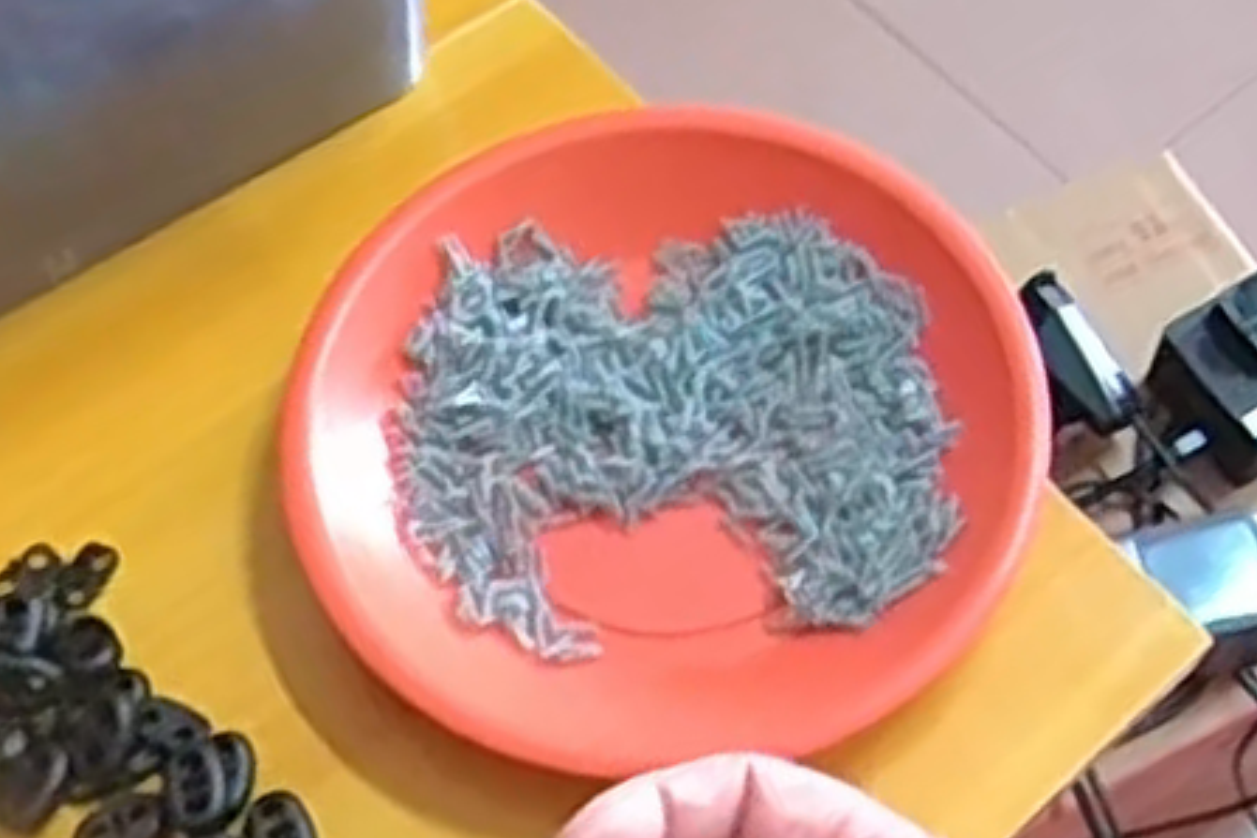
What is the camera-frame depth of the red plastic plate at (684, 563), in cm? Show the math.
Edges: (278, 440), (1051, 440)
True size across the line of sight ≈ 20.7 cm
Apparent size = 1051 - 278 = 773 px
Focal length ≈ 1710 px
Depth = focal length · true size / apparent size = 1710 · 20.7 / 773 = 45.8 cm
